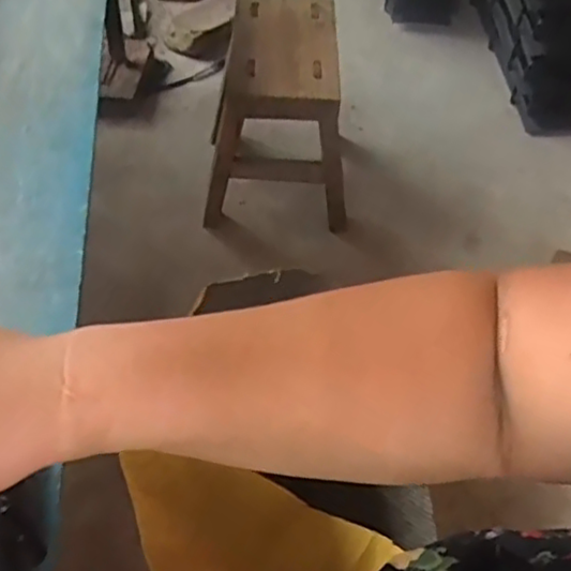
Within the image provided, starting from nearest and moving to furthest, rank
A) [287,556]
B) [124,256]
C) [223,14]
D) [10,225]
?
[10,225], [287,556], [124,256], [223,14]

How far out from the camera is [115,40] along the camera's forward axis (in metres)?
1.436

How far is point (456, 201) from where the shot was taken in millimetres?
1400

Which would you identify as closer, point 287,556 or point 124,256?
point 287,556

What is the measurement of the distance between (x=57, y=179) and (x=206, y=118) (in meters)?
0.782

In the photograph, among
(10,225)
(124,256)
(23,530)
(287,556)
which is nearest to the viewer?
(23,530)

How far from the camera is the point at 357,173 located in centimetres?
139.1

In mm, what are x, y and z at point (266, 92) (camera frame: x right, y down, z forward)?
(-28, -275, 1041)

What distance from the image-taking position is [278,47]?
44.67 inches

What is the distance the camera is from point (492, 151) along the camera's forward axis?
1418 mm

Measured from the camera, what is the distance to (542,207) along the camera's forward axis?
4.542 ft

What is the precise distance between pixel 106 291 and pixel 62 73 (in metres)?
0.403

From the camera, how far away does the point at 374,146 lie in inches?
55.84

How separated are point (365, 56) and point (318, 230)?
43.5 cm

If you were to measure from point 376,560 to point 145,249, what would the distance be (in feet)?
2.165

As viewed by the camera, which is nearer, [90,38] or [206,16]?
[90,38]

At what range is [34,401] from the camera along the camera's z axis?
29.0cm

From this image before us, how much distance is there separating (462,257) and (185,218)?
51.3 cm

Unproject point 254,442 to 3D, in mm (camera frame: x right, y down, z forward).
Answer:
(-14, 72, 327)

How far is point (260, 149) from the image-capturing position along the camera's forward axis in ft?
4.560

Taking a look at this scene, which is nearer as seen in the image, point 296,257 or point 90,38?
point 90,38

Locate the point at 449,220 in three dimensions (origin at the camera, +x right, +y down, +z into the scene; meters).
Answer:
(0.309, -0.123, 1.385)

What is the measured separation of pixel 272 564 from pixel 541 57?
3.476 feet
